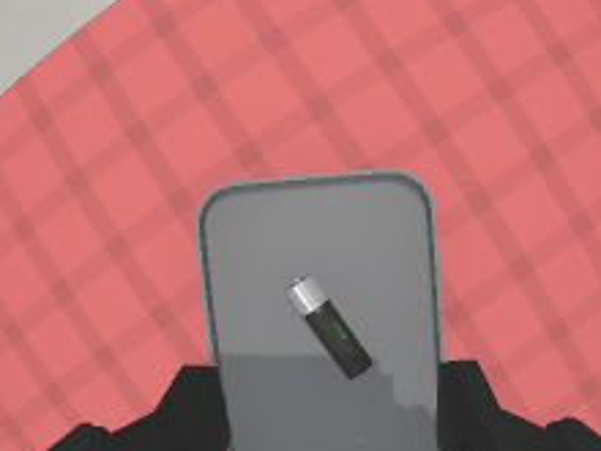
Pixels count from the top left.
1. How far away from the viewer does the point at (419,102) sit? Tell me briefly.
The point at (419,102) is at a depth of 0.252 meters.
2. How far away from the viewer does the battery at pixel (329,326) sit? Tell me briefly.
The battery at pixel (329,326) is at a depth of 0.240 meters.
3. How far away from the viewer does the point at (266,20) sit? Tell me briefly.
The point at (266,20) is at a depth of 0.253 meters.
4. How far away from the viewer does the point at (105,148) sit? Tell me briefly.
The point at (105,148) is at a depth of 0.259 meters.
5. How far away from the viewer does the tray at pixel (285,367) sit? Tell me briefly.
The tray at pixel (285,367) is at a depth of 0.256 meters.
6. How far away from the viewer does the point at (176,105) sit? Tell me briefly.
The point at (176,105) is at a depth of 0.257 meters.
